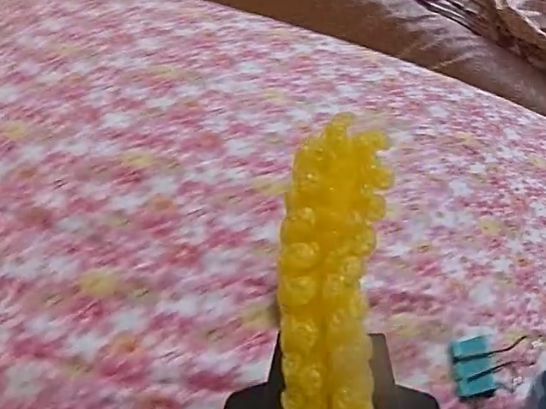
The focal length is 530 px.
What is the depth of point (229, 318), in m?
0.188
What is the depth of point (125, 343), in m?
0.166
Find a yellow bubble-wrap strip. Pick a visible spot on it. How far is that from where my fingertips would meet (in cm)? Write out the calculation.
Where the fingertips would meet: at (337, 348), depth ≈ 13.1 cm
Yellow bubble-wrap strip: at (330, 297), depth ≈ 8.7 cm
Forward = object depth − fingertip depth = 8.7 − 13.1 = -4.4 cm
Right of the fingertips ≈ -0.1 cm
Down from the fingertips ≈ -2.0 cm
Straight-line distance = √(forward² + right² + down²) = √((-4.4)² + (-0.1)² + (-2.0)²) = 4.8 cm
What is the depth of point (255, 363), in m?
0.179
